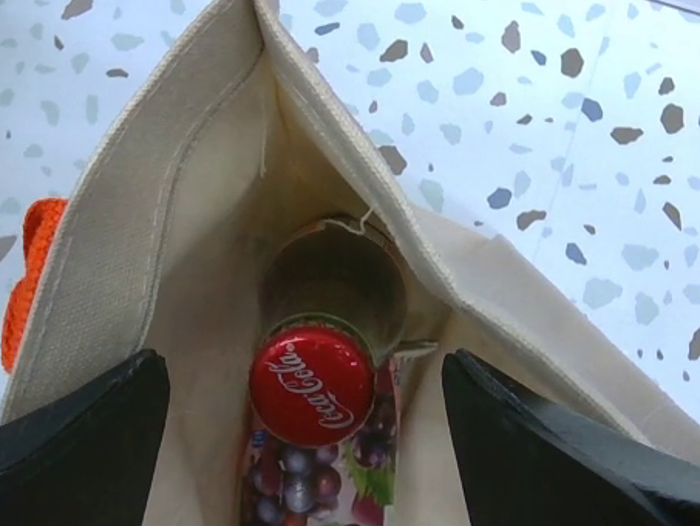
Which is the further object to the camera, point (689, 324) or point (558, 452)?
point (689, 324)

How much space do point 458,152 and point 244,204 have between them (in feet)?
0.796

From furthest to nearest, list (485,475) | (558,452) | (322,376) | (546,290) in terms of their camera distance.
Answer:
(546,290) → (322,376) → (485,475) → (558,452)

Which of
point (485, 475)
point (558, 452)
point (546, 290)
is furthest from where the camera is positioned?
point (546, 290)

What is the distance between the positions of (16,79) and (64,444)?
1.241 ft

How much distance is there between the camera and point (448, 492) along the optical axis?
0.326 metres

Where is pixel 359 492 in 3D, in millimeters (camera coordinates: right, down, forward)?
(4, 108, 283)

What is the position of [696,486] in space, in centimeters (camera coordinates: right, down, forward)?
(3.9, 2.6, 7.1)

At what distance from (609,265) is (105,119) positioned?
1.079ft

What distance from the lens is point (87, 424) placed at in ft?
0.308

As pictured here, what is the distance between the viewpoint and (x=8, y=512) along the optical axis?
67mm

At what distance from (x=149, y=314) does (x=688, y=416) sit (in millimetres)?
349

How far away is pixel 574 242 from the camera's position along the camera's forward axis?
383mm

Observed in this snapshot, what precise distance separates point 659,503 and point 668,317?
356 millimetres

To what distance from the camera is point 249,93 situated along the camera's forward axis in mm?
144

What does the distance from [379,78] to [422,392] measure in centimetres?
19.8

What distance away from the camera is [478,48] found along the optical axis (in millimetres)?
398

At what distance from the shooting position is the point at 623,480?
7.3cm

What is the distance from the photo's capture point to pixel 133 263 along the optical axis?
0.131 m

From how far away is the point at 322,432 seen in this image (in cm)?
14.5

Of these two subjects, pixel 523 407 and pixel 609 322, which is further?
pixel 609 322

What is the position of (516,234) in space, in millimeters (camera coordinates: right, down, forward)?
(102, -17, 383)

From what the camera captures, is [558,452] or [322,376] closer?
[558,452]
